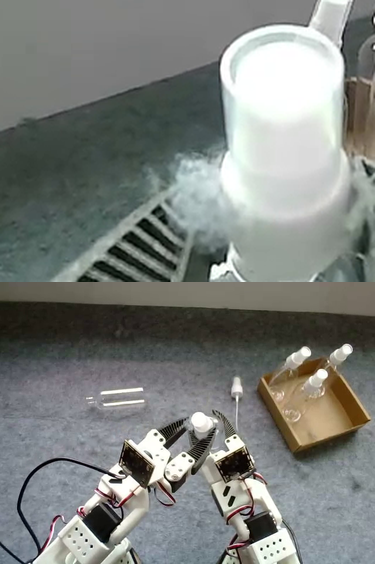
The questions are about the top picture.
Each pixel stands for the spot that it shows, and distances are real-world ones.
pixel (302, 90) to pixel (54, 46) dist ... 44 cm
pixel (56, 204) to pixel (195, 90) dist ... 18 cm
pixel (313, 52) to pixel (254, 80) dist ... 1 cm
closer to viewer pixel (313, 52) vs pixel (195, 90) ... Pixel (313, 52)
camera range to pixel (54, 46) ... 51 cm
sensor-to-pixel (56, 204) distance ... 44 cm
measured depth of pixel (254, 80) ... 10 cm
